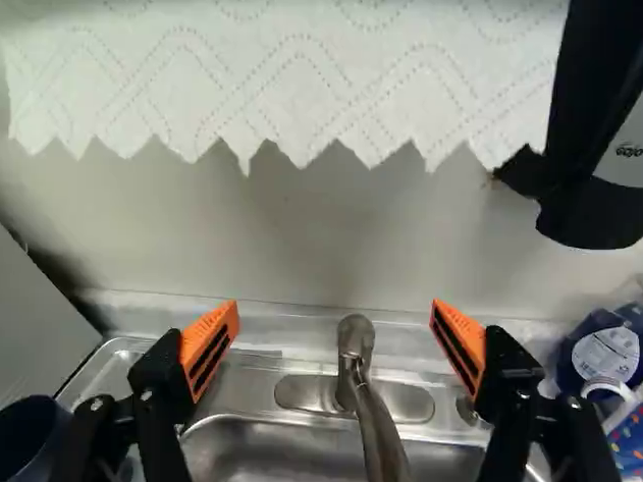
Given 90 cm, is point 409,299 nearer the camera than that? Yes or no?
yes
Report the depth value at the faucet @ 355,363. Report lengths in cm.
Estimated at 29.6 cm.
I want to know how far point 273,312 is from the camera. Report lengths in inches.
17.1 in or so.
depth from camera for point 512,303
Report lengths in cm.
I'd estimate 37.2 cm.
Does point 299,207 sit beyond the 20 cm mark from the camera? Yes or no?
yes
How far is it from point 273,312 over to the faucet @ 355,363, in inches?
Somewhere around 7.5 in.
